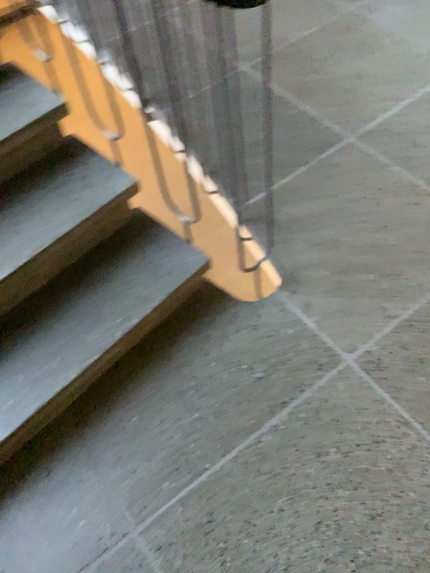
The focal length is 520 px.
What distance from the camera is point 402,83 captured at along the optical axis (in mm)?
2171

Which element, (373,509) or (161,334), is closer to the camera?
(373,509)

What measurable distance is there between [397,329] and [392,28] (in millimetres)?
1648

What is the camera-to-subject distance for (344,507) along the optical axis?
126 centimetres

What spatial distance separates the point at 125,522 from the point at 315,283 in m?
0.88

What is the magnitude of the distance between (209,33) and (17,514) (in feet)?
7.56

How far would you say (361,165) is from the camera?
192 centimetres

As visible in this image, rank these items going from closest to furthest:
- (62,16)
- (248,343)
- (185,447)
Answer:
(185,447)
(248,343)
(62,16)

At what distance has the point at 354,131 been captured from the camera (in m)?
2.04

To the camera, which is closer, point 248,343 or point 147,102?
point 248,343

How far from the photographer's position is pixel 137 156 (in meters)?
2.14

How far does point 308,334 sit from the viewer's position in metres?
1.54

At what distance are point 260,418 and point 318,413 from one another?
16 cm

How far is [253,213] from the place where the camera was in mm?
1888

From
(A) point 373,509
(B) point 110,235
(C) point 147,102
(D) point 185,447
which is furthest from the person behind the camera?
(C) point 147,102

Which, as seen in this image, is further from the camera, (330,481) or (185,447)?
(185,447)

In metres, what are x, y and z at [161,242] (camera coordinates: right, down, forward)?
(-0.17, -0.14, 1.64)

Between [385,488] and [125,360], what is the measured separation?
2.58 feet

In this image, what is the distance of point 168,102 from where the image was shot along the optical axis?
2240 millimetres

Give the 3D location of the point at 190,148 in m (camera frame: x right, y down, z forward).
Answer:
(-0.09, -0.51, 1.88)

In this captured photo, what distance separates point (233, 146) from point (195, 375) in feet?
2.95

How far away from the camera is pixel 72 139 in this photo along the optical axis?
1786 mm

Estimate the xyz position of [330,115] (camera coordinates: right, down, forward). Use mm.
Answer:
(477, -710, 2111)
